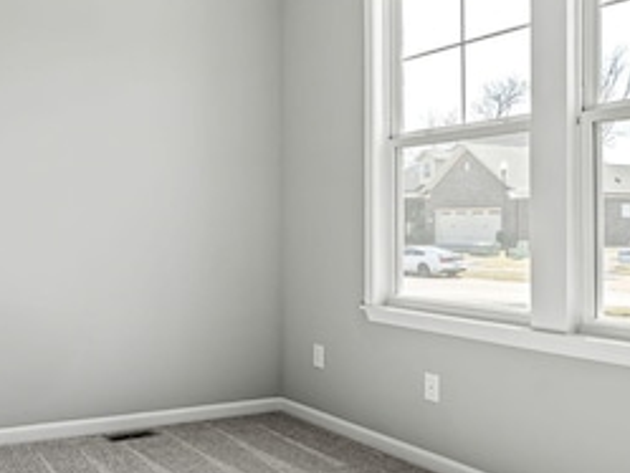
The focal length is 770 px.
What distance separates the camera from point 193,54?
4.18 m

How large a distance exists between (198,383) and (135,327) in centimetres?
50

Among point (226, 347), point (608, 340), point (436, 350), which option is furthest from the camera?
point (226, 347)

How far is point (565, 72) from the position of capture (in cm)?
303

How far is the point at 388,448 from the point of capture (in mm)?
3752

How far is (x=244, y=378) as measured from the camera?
4393 mm

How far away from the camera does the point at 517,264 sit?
3.34 meters

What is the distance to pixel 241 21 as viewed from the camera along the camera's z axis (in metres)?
4.36

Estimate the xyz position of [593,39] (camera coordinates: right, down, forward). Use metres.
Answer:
(0.96, -0.71, 3.01)

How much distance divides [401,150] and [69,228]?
5.53ft

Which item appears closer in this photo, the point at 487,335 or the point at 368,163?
the point at 487,335

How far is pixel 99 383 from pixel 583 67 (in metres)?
2.61

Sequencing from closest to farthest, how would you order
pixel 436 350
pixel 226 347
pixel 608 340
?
pixel 608 340
pixel 436 350
pixel 226 347

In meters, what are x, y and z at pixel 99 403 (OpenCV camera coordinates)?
(-1.12, 0.87, 3.86)

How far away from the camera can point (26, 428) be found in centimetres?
360

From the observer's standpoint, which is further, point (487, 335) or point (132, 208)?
point (132, 208)

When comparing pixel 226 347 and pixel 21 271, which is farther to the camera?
pixel 226 347

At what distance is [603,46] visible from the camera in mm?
2995

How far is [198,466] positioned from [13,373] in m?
1.02

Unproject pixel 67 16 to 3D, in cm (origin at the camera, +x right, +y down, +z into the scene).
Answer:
(-127, -113, 372)

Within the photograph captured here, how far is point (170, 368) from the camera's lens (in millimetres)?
4112

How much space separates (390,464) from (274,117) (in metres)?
2.00

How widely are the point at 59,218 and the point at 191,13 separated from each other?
1370 millimetres
